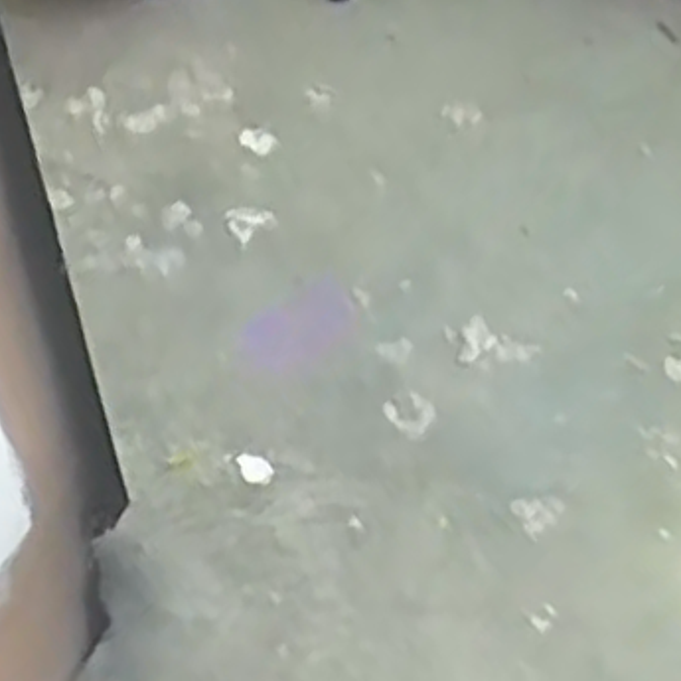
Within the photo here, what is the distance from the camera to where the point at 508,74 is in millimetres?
1000

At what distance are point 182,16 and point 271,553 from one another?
1.700 feet

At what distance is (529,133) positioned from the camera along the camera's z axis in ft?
3.160

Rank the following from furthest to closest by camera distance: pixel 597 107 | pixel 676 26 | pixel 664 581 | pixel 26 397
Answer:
pixel 676 26 → pixel 597 107 → pixel 664 581 → pixel 26 397

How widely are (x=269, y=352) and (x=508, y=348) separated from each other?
0.501 ft

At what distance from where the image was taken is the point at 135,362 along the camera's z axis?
794mm

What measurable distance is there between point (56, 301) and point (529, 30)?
0.598 metres

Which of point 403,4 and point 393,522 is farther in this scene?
point 403,4

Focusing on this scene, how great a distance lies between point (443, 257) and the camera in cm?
86.4

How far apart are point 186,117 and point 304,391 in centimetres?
28.2

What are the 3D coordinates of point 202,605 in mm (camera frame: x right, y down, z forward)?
(-74, 140, 695)

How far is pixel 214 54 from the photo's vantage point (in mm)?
1019

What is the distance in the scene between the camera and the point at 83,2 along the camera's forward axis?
3.501ft

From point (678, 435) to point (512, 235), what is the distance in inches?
7.63

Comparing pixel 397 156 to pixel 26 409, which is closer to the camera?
pixel 26 409

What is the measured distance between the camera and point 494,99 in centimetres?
98.9

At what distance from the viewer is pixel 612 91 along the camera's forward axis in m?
0.980

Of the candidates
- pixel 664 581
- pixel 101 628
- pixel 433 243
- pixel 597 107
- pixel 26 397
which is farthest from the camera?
pixel 597 107

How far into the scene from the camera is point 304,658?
67.8cm

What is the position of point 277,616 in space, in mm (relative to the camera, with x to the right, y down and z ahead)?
(-34, 145, 693)

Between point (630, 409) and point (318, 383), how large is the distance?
19.1cm

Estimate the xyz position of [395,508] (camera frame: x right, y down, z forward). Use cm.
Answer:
(3.1, 9.5, 74.7)

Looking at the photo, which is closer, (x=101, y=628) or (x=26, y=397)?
(x=26, y=397)
